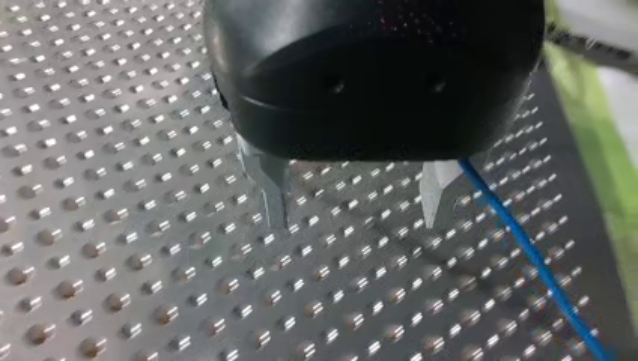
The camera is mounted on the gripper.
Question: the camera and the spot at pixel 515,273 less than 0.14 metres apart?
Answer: no

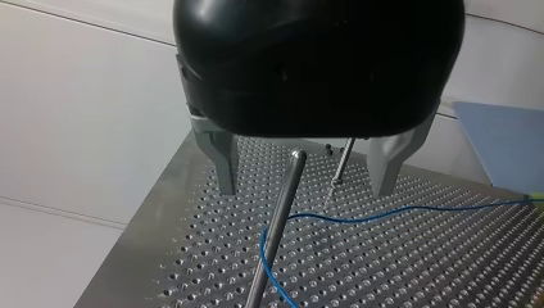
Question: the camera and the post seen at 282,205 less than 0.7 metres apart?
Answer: yes

